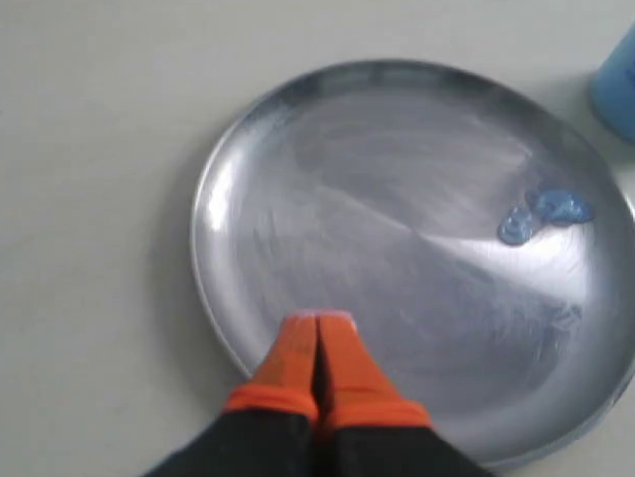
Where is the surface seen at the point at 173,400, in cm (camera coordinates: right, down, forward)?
(-7.0, 7.8, 25.1)

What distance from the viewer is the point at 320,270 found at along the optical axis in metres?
0.29

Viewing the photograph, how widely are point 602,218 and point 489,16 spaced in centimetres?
19.1

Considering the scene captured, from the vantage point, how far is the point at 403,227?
304mm

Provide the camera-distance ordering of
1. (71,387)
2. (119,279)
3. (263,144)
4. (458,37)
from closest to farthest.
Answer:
(71,387)
(119,279)
(263,144)
(458,37)

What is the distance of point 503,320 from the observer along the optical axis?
0.921 ft

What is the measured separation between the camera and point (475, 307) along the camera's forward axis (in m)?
0.28

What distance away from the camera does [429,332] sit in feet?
0.90

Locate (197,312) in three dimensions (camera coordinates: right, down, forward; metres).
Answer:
(-0.064, 0.039, 0.271)

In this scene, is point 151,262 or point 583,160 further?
point 583,160

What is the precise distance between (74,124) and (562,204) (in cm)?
31.0

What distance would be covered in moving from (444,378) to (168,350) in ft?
0.46

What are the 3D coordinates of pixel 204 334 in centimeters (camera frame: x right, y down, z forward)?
(-5.9, 5.0, 26.6)

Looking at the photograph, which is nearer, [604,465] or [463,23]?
[604,465]

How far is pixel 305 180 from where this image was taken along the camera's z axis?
0.31 meters

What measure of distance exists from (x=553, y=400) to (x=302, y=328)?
0.668 feet

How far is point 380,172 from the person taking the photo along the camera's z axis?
0.32 m

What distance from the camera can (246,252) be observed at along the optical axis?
28.7 centimetres

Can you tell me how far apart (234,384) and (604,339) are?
0.20 meters

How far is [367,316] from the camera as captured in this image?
277 mm

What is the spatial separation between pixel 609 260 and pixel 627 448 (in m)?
0.10

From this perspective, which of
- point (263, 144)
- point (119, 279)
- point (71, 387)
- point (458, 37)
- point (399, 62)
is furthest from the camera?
point (458, 37)
